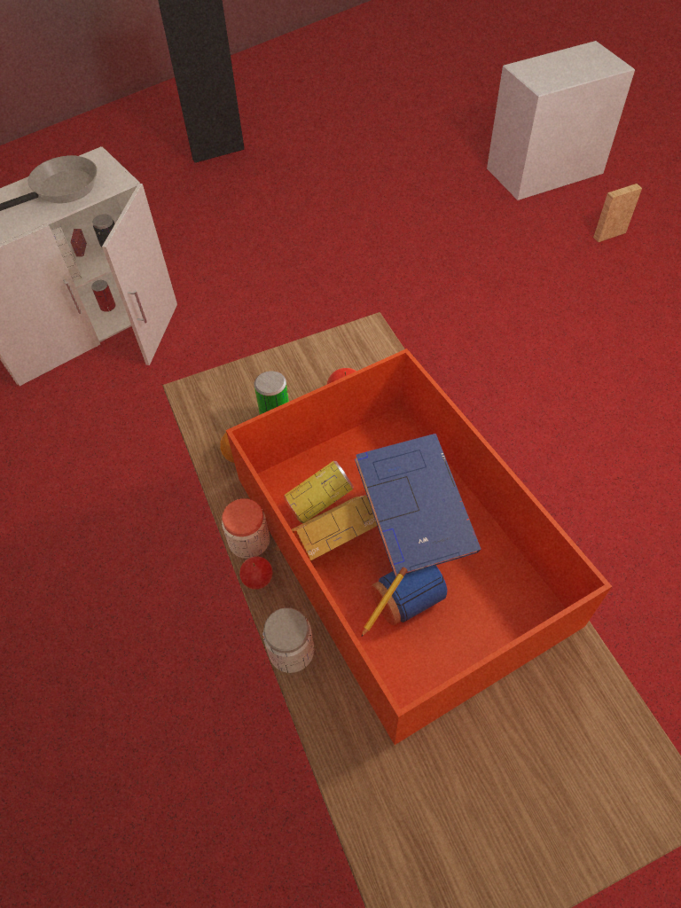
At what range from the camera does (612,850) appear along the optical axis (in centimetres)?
106.9

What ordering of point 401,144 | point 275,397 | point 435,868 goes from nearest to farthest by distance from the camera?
point 435,868, point 275,397, point 401,144

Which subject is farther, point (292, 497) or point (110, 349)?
point (110, 349)

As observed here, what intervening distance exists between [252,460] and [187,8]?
8.369 feet

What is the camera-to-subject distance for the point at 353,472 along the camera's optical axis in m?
1.468

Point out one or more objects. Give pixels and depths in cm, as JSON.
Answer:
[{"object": "jar", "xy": [410, 593], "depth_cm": 122.3}, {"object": "book", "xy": [416, 504], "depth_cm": 126.4}]

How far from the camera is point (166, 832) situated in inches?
73.52

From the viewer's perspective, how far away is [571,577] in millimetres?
1219

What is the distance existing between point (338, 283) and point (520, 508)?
1990 mm

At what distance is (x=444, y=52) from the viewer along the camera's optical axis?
4.161 metres

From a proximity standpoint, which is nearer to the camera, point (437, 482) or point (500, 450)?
point (437, 482)

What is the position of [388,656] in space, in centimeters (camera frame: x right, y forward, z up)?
(8.4, 124.5, -35.4)

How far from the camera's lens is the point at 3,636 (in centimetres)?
218.9

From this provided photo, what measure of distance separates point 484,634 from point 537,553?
6.89 inches

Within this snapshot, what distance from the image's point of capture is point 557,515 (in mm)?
2376

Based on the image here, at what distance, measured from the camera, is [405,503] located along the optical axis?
1263 millimetres

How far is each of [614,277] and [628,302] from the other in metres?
0.153

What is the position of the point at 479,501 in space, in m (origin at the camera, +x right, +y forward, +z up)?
(0.276, 1.419, -0.094)
